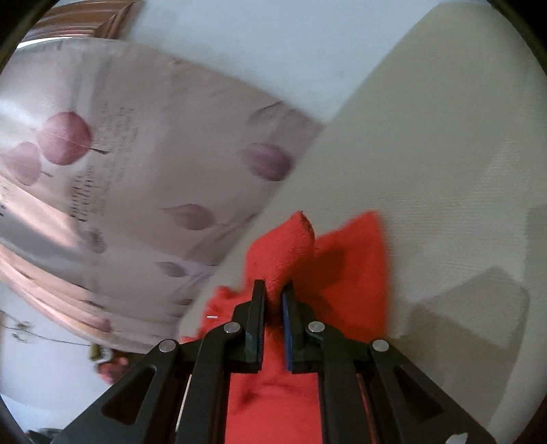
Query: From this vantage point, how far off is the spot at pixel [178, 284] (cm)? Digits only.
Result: 54.0
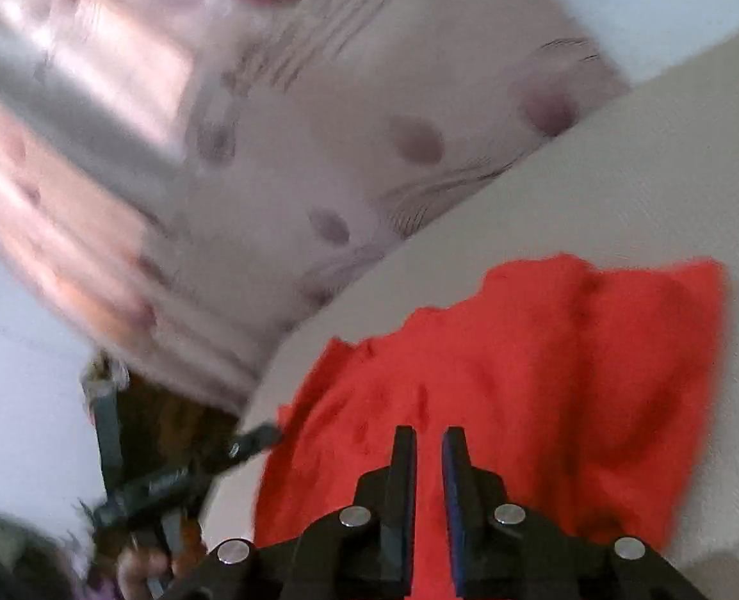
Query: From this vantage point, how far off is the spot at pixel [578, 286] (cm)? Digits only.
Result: 18.3
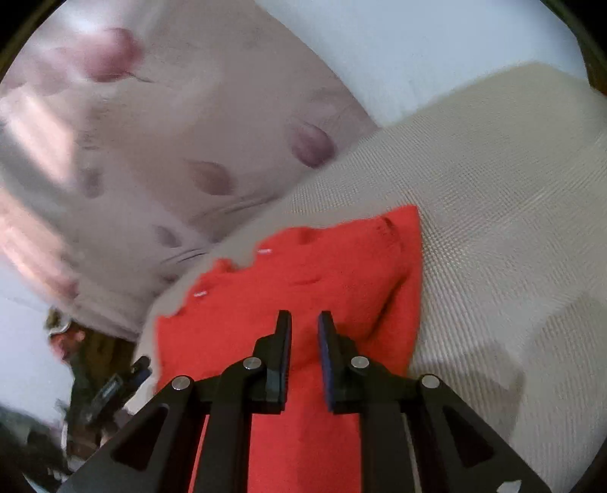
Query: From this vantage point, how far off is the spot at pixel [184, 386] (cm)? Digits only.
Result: 6.3
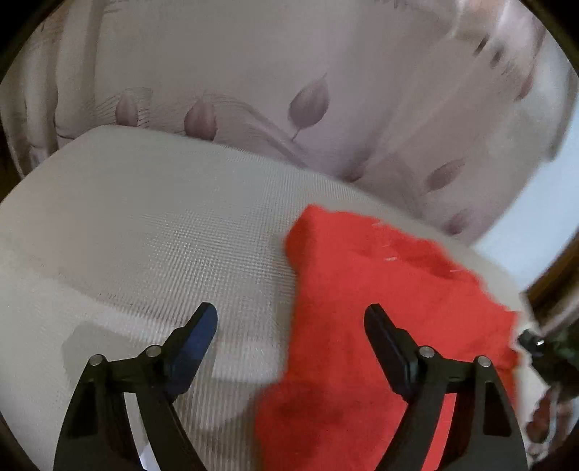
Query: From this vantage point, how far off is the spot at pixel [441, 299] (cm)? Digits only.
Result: 20.4
